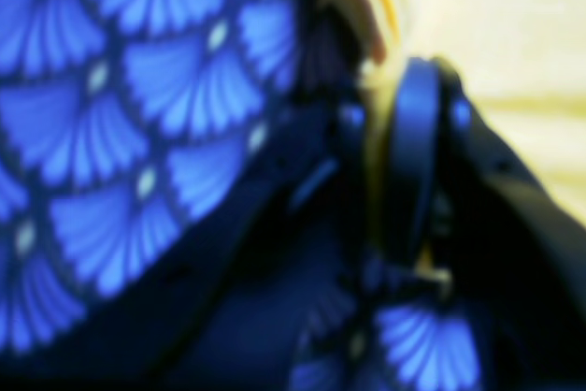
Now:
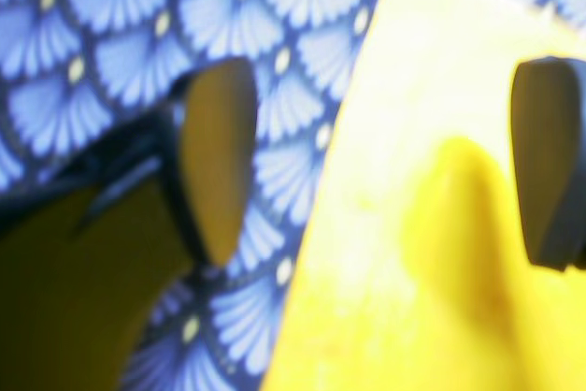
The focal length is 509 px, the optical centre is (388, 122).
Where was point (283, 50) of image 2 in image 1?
out of view
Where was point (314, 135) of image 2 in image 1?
out of view
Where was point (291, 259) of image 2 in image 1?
out of view
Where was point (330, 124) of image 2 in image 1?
out of view
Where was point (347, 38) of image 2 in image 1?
out of view
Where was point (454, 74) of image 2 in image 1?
out of view
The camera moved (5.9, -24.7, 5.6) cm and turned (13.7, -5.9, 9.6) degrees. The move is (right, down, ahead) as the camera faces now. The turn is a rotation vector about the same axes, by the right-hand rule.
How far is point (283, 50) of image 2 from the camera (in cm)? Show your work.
Match in image 1: out of view, so can't triangulate
Depth ≈ 15.7 cm
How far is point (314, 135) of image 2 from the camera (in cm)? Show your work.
Match in image 1: out of view, so can't triangulate
Depth ≈ 14.9 cm
